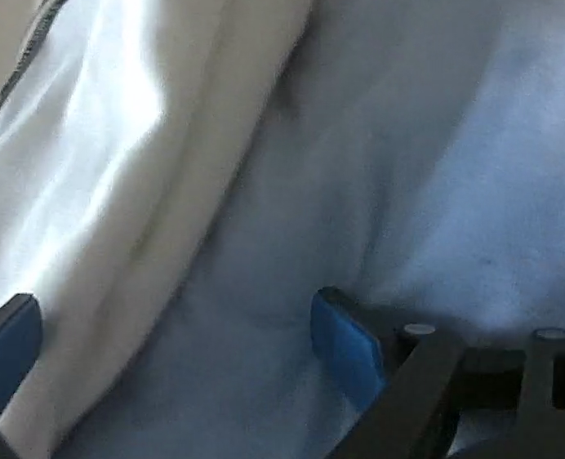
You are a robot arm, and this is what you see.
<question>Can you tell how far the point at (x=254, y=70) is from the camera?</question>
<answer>15.9 cm</answer>
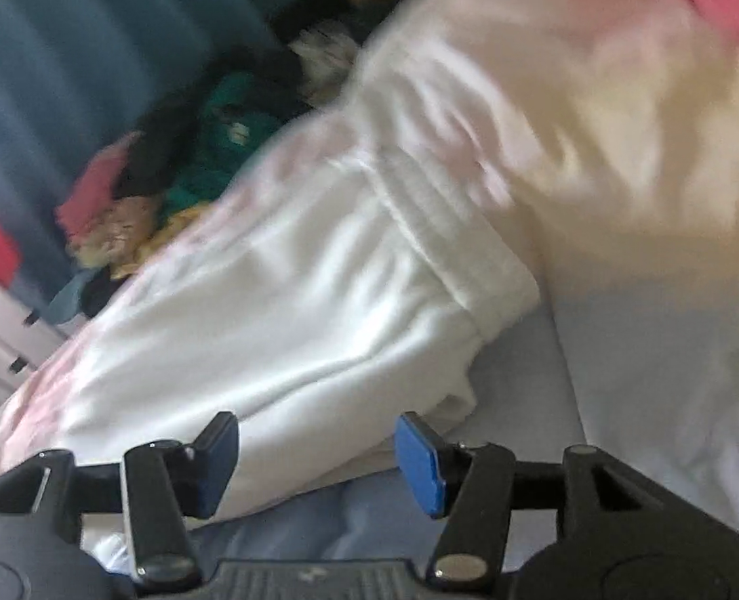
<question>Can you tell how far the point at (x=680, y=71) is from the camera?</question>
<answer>30.7 cm</answer>
